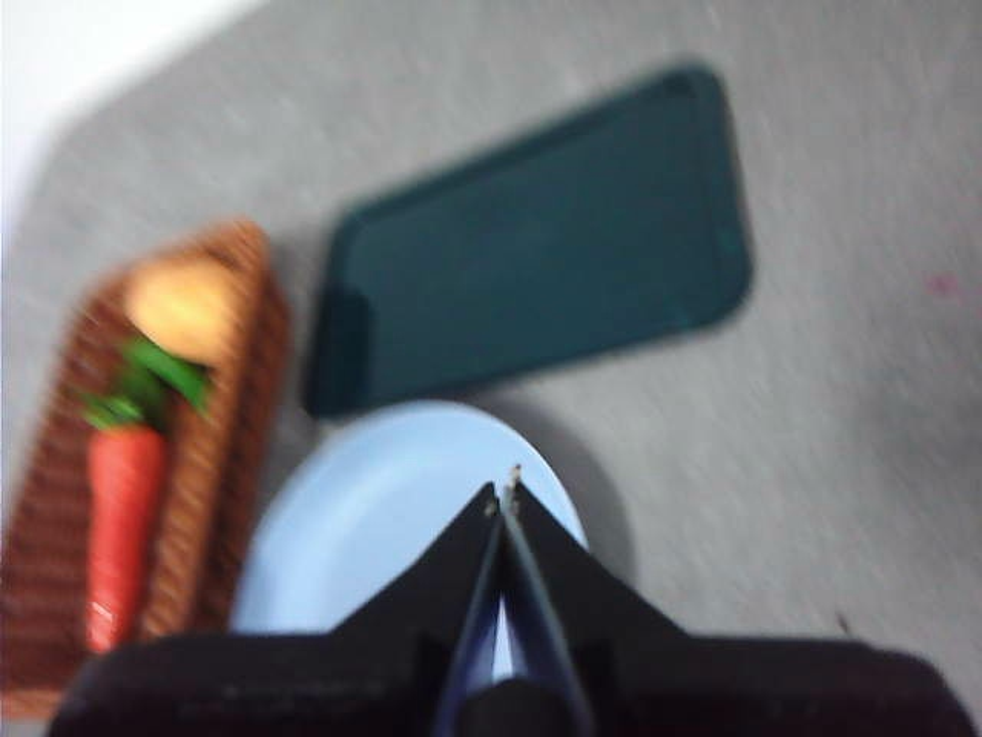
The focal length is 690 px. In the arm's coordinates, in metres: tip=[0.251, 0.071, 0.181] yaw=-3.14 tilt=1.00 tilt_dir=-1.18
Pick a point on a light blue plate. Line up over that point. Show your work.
Light blue plate: at (379, 490)
Going straight down, the gripper lands at: (741, 653)
Gap right in the image ~ -0.176 m
Gap up in the image ~ 0.091 m
Image right, in the arm's axes = (cos(yaw), sin(yaw)) = (cos(-3.14), sin(-3.14)) = (-1.000, -0.002)
Image up, in the arm's axes = (-sin(yaw), cos(yaw)) = (0.002, -1.000)
Move = gap right * image right + gap up * image up = -0.176 * (-1.000, -0.002) + 0.091 * (0.002, -1.000) = (0.176, -0.091) m
Goal = tip + move = (0.251, 0.071) + (0.176, -0.091) = (0.427, -0.020) m
Distance to move = sqrt(0.176**2 + (-0.091)**2) = 0.198 m
Lined up already (within 0.02 m)? 0.198 >= 0.02, so no
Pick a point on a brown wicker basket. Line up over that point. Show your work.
Brown wicker basket: at (217, 446)
Going straight down, the gripper lands at: (741, 653)
Gap right in the image ~ -0.241 m
Gap up in the image ~ 0.109 m
Image right, in the arm's axes = (cos(yaw), sin(yaw)) = (cos(-3.14), sin(-3.14)) = (-1.000, -0.002)
Image up, in the arm's axes = (-sin(yaw), cos(yaw)) = (0.002, -1.000)
Move = gap right * image right + gap up * image up = -0.241 * (-1.000, -0.002) + 0.109 * (0.002, -1.000) = (0.241, -0.109) m
Goal = tip + move = (0.251, 0.071) + (0.241, -0.109) = (0.492, -0.038) m
Distance to move = sqrt(0.241**2 + (-0.109)**2) = 0.265 m
Lined up already (within 0.02 m)? 0.265 >= 0.02, so no
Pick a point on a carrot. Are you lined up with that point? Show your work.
Carrot: at (128, 453)
Going straight down, the gripper lands at: (741, 653)
Gap right in the image ~ -0.351 m
Gap up in the image ~ 0.134 m
Image right, in the arm's axes = (cos(yaw), sin(yaw)) = (cos(-3.14), sin(-3.14)) = (-1.000, -0.002)
Image up, in the arm's axes = (-sin(yaw), cos(yaw)) = (0.002, -1.000)
Move = gap right * image right + gap up * image up = -0.351 * (-1.000, -0.002) + 0.134 * (0.002, -1.000) = (0.351, -0.133) m
Goal = tip + move = (0.251, 0.071) + (0.351, -0.133) = (0.602, -0.062) m
Distance to move = sqrt(0.351**2 + (-0.133)**2) = 0.375 m
Lined up (within 0.02 m)? 0.375 >= 0.02, so no
